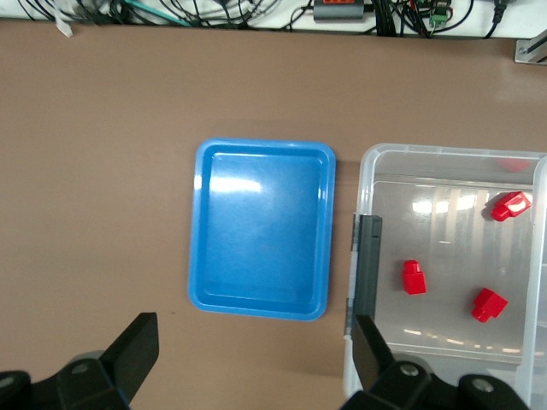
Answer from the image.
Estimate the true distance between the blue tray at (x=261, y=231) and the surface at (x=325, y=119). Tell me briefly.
That's roughly 247 millimetres.
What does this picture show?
It shows a tabletop seen from above, with a tray and a clear plastic bin holding a few small red objects, and black gripper parts at the bottom edge.
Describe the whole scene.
A brown tabletop holds a shallow rectangular tray near the middle and a translucent plastic bin on the right with some small items inside. Tangled cables and some electronics run along the top edge. Dark gripper parts reach in from the bottom of the view.
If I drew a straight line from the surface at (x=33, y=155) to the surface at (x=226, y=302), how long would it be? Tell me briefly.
Close to 509 millimetres.
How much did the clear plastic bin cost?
The photo can't tell me its price.
